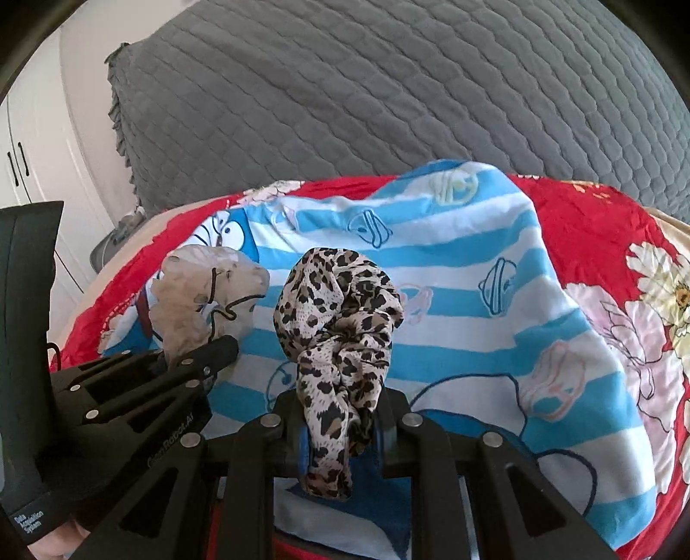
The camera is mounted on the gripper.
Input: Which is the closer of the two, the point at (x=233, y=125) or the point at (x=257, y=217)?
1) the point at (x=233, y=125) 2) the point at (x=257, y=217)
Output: 2) the point at (x=257, y=217)
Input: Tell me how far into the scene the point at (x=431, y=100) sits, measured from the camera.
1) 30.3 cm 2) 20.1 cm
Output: 1) 30.3 cm
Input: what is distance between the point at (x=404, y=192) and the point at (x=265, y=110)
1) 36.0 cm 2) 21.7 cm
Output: 1) 36.0 cm
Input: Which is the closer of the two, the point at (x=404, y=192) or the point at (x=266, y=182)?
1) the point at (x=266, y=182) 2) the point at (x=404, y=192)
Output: 2) the point at (x=404, y=192)
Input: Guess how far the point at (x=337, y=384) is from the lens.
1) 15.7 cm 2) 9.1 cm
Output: 2) 9.1 cm
